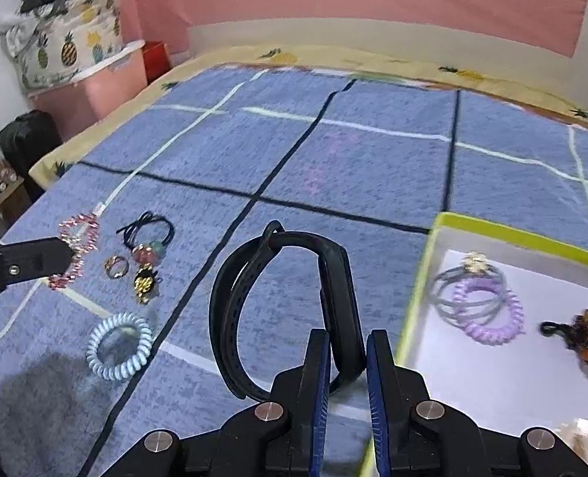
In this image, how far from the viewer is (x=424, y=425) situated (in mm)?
66

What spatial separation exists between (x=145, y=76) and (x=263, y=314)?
1589 millimetres

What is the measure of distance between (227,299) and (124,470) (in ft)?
0.257

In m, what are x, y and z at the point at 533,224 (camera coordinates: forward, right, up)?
(0.268, 0.211, 0.014)

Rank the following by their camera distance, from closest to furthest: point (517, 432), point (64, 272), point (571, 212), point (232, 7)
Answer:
point (517, 432) < point (64, 272) < point (571, 212) < point (232, 7)

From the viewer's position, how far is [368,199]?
0.305 m

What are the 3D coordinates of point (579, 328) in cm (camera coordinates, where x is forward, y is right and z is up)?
(17.2, 18.2, -5.8)

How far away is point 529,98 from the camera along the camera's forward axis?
1.014 m

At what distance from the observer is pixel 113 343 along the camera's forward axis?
0.225 metres

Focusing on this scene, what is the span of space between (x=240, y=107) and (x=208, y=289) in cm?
29.8

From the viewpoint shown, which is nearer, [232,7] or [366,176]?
[366,176]

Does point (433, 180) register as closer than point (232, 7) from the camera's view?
Yes

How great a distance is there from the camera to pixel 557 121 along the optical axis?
384 mm

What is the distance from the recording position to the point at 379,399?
0.265ft

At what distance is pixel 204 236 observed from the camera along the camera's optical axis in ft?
0.955

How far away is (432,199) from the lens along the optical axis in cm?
29.9

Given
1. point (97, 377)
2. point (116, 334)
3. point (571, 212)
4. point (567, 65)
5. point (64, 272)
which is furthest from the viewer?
point (567, 65)

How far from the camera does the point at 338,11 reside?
3.999ft

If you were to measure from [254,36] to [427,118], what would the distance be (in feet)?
4.411

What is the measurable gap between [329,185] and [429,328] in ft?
0.540

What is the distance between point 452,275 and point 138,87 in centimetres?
156.8

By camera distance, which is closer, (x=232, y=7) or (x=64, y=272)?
(x=64, y=272)

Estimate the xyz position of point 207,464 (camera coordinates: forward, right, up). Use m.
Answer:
(0.064, -0.020, -0.047)
